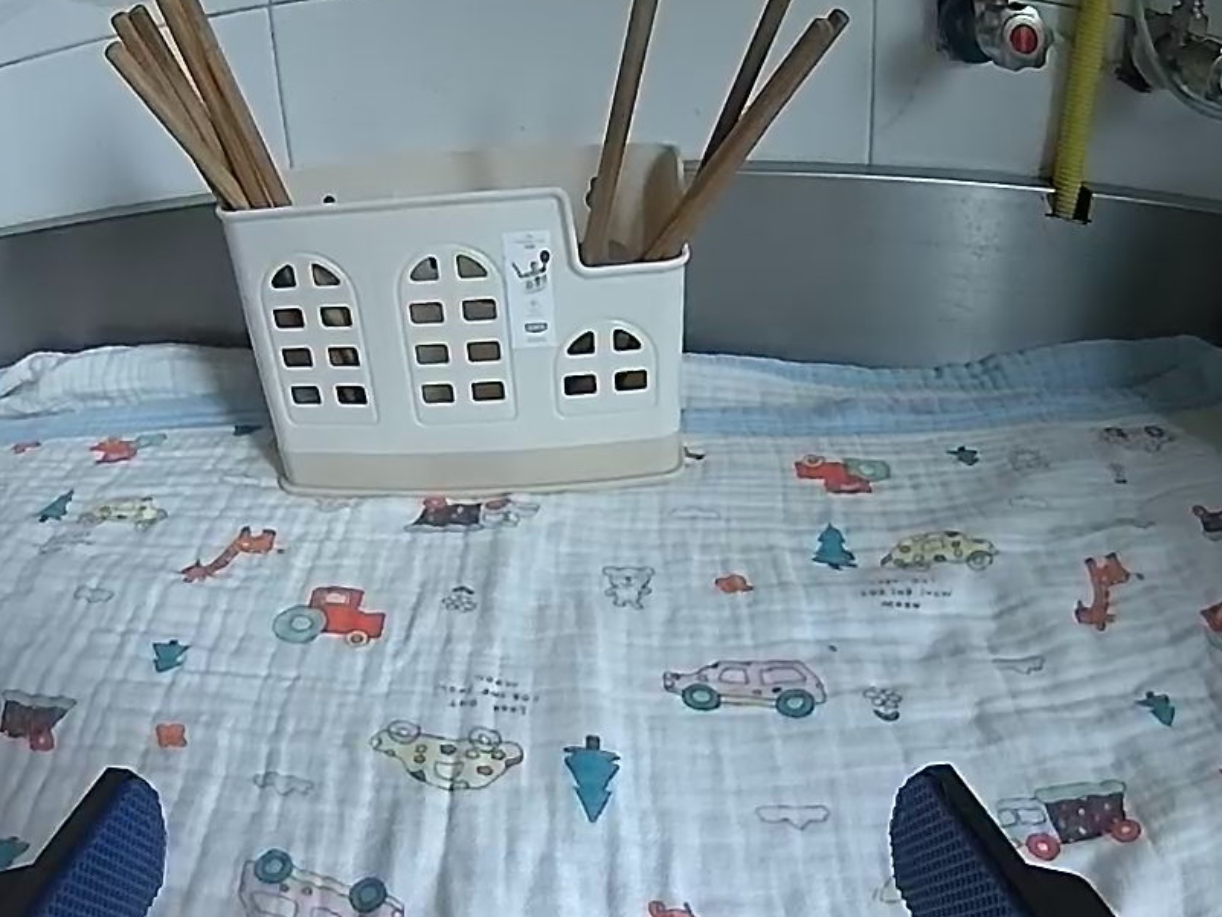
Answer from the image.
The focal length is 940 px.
Do you know how wide the holder is? In reality, the holder is 188 millimeters wide.
Along the viewing direction, how far away is the holder? The camera is separated from the holder by 387 millimeters.
